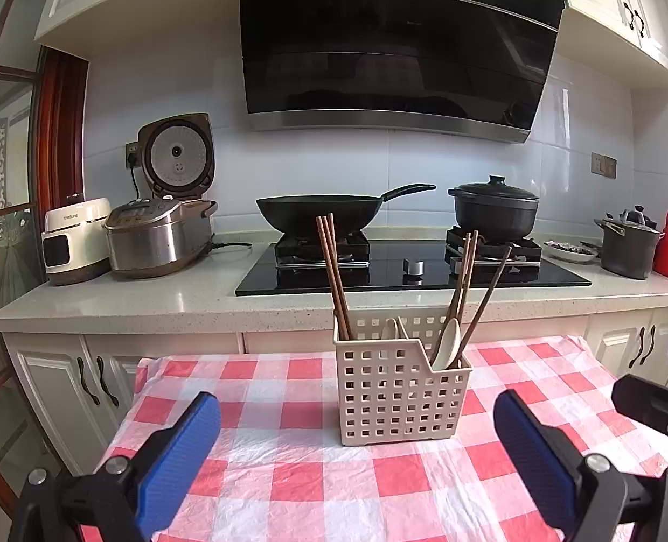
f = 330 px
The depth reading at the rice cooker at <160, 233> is 719mm.
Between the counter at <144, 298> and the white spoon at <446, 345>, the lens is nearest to the white spoon.
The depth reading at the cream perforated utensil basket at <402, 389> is 330mm.
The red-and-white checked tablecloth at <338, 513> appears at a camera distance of 262mm.
